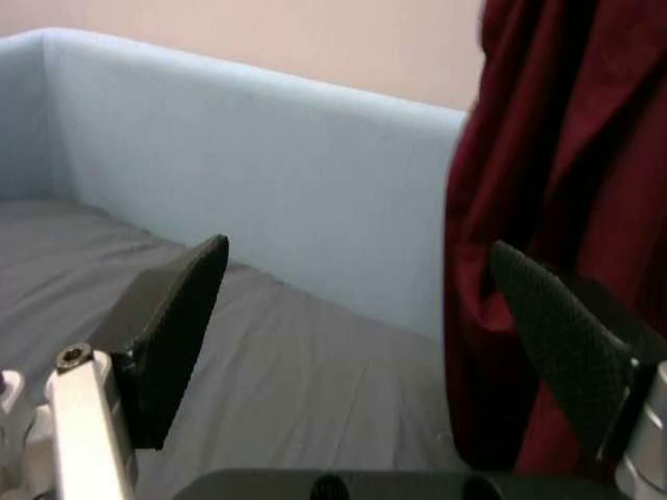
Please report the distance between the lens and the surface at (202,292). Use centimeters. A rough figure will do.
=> Roughly 11 cm.
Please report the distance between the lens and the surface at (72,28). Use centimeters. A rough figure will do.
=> Roughly 103 cm.
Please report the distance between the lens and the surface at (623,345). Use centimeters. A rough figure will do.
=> Roughly 8 cm.
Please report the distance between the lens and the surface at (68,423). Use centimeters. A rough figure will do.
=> Roughly 6 cm.
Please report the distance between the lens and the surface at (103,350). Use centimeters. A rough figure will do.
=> Roughly 8 cm.
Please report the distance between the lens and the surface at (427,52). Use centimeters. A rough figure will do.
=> Roughly 79 cm.
